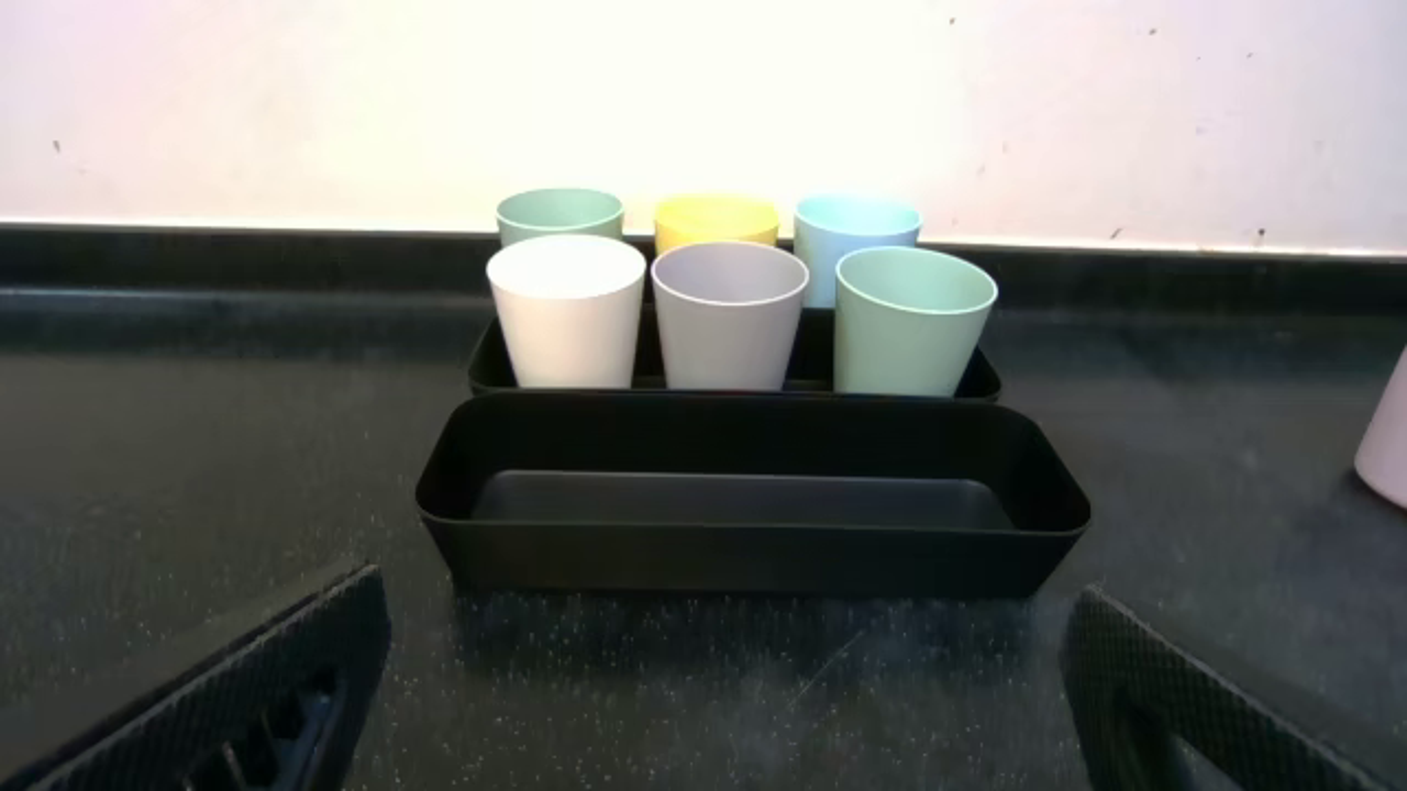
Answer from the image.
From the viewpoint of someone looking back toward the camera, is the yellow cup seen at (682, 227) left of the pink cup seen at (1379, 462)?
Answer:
no
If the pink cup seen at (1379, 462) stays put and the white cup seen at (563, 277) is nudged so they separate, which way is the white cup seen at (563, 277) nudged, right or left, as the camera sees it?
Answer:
left
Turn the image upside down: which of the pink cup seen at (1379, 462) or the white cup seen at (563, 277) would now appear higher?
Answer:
the pink cup
